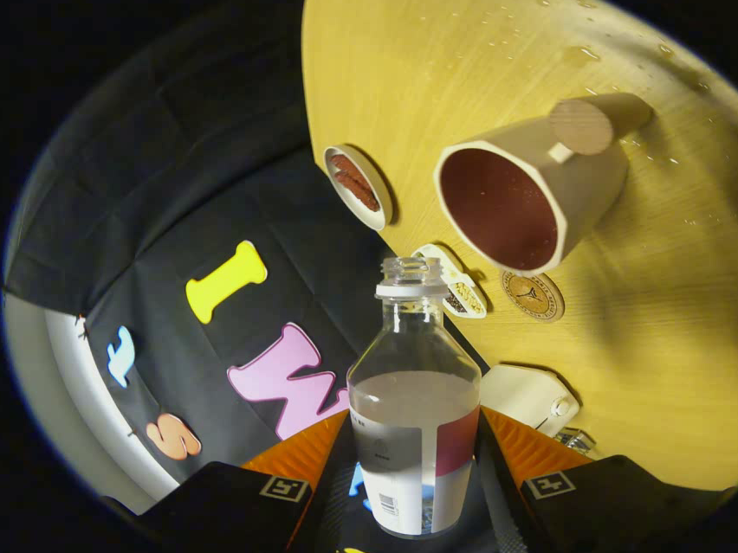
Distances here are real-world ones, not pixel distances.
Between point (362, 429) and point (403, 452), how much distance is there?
0.83 inches

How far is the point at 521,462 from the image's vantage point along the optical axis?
0.236 ft

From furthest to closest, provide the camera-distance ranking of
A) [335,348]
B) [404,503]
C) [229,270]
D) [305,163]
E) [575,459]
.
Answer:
[305,163] > [229,270] > [335,348] > [404,503] > [575,459]

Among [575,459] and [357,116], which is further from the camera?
[357,116]

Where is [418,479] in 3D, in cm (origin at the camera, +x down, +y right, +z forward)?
(10.2, 1.7, 9.3)

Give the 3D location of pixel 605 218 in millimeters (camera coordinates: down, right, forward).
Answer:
(-63, 193, 173)

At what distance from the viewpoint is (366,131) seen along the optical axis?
40.5 centimetres

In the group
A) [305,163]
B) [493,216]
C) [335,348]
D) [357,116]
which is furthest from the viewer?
[305,163]

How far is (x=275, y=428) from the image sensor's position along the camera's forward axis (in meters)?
0.69

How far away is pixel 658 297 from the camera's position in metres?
0.15

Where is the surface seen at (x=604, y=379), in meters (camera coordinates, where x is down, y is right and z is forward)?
(0.167, 0.332, 0.278)

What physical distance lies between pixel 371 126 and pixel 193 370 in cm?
92.1

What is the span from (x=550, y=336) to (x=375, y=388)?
359 mm

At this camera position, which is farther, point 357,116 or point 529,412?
point 357,116

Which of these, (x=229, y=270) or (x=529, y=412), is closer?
(x=529, y=412)

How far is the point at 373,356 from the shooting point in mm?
119

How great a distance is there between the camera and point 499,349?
532mm

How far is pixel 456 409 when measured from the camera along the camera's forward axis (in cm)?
9.8

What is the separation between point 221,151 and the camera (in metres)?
0.82

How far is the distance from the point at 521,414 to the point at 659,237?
342mm

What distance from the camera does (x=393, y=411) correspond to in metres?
0.10

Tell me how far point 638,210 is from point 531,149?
131 mm

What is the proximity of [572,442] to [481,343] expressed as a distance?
0.35 m
